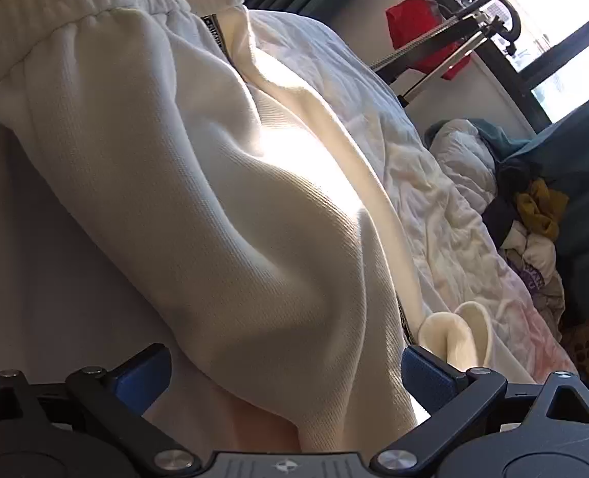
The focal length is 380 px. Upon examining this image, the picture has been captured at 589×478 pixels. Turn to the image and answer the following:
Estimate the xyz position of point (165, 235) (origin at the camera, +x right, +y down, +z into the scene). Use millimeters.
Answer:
(-50, -2, 142)

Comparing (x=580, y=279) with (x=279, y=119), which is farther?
(x=580, y=279)

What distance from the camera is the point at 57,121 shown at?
0.114 m

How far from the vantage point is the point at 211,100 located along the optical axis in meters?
0.183

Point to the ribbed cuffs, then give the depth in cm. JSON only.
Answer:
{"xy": [457, 331], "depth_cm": 31.9}

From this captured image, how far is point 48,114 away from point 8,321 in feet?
0.269

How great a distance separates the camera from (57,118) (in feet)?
0.373

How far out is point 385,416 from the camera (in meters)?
0.182

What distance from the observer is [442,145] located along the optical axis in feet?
3.886

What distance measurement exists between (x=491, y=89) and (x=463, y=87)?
0.128 meters

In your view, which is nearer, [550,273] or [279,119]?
[279,119]

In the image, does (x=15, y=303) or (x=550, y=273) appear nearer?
(x=15, y=303)

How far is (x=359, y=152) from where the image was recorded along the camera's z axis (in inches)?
11.66

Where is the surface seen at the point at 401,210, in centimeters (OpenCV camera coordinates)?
(13.2, -3.6, 46.3)

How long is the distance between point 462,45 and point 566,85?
704 mm

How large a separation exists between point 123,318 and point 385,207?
0.220m

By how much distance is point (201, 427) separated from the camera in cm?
16.4

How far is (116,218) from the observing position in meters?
0.135
